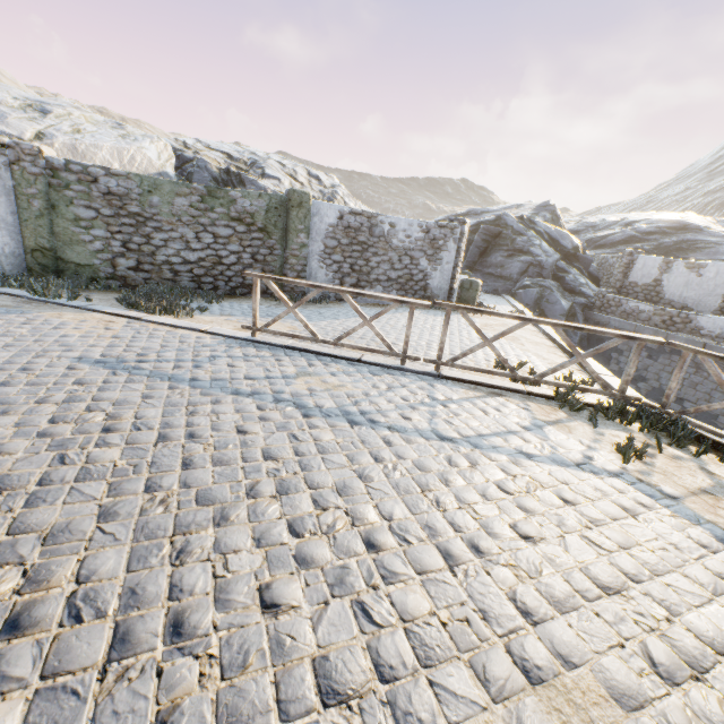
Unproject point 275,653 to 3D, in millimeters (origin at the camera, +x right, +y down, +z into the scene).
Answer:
(-449, 1510, 1877)

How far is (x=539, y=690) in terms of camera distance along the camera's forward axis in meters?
1.86

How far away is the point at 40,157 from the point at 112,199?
1.50 metres

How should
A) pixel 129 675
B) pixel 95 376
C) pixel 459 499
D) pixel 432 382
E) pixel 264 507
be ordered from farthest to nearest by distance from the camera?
pixel 432 382
pixel 95 376
pixel 459 499
pixel 264 507
pixel 129 675

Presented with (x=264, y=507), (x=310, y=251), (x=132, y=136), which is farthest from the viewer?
(x=132, y=136)

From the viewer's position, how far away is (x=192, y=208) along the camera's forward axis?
9844mm

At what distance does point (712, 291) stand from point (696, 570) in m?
17.2

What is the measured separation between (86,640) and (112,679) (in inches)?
10.7

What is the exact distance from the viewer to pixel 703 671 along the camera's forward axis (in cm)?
206

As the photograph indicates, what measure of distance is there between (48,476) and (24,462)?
1.12ft

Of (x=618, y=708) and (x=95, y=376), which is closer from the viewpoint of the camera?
(x=618, y=708)

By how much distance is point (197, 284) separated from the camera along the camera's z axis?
34.4 feet

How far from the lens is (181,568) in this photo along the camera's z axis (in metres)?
2.26

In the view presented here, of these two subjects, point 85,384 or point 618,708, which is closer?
point 618,708

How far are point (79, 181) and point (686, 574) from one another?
1260 cm

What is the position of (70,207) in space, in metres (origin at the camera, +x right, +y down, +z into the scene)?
(-7.15, -3.79, 8.88)

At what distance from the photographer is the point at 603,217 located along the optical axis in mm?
31266

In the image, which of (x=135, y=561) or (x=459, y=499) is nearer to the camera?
(x=135, y=561)

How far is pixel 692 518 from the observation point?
338 cm

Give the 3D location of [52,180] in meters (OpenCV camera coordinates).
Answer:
(-7.34, -4.31, 8.59)

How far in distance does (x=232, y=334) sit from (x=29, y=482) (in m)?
4.42

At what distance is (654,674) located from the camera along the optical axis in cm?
201

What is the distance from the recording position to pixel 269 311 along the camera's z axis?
9.47 m
